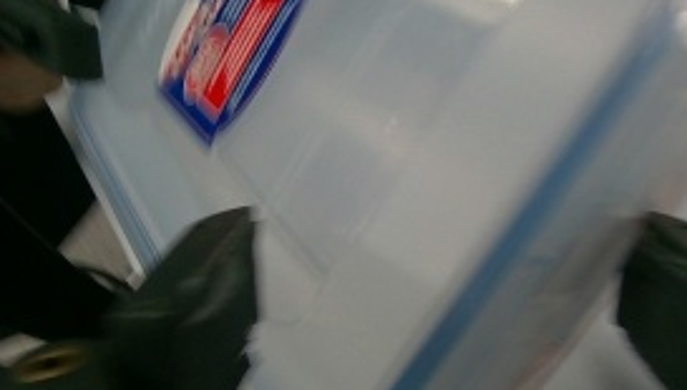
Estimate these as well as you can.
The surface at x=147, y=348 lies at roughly 6.8 cm from the camera.
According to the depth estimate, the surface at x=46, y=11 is 17.9 cm from the camera.
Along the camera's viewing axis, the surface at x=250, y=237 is 9.1 cm out.
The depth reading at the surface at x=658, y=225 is 8.2 cm.
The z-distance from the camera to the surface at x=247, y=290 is 8.8 cm.
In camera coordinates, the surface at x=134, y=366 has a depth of 6.9 cm.
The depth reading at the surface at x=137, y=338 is 6.8 cm.
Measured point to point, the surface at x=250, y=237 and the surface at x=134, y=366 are 2.8 cm apart.
